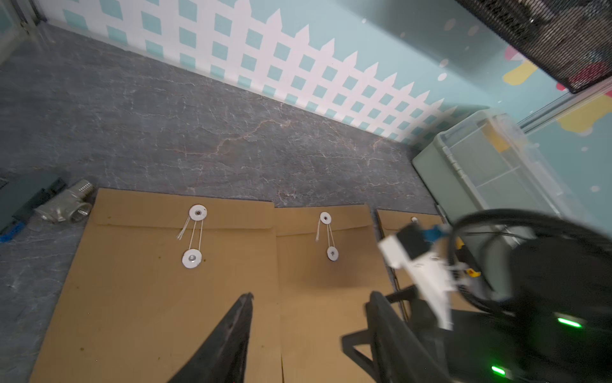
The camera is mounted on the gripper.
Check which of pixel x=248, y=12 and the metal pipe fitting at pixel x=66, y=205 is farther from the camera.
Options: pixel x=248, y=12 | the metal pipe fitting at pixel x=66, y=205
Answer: pixel x=248, y=12
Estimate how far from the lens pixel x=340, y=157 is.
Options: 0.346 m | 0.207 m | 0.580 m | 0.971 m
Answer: 0.580 m
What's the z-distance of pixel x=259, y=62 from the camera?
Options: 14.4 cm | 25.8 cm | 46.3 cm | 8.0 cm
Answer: 46.3 cm
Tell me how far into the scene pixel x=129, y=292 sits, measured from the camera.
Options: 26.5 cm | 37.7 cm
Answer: 26.5 cm
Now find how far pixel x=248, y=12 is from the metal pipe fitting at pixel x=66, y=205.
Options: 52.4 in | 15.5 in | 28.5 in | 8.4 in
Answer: 15.5 in
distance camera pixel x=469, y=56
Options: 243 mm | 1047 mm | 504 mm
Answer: 504 mm
